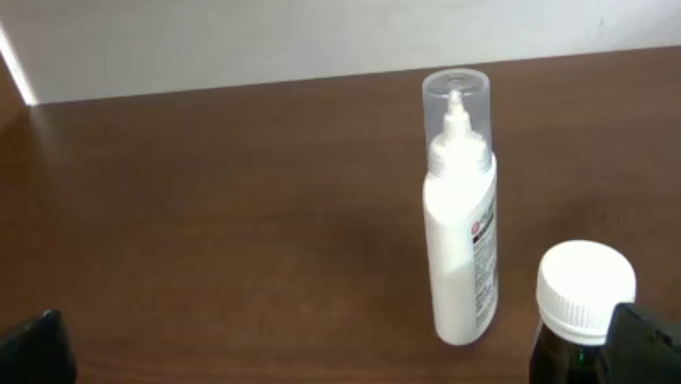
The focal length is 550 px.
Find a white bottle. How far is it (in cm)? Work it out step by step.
Position in the image: (460, 181)
Edge pixels: (425, 217), (494, 216)
Apparent span = sqrt((494 - 425)^2 + (217 - 216)^2) = 69 px
True span ≈ 3.3 cm
Distance = focal length * true span / apparent span = 550 * 3.3 / 69 = 26.3 cm
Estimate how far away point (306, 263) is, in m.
0.376
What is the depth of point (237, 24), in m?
0.649
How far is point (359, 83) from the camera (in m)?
0.634
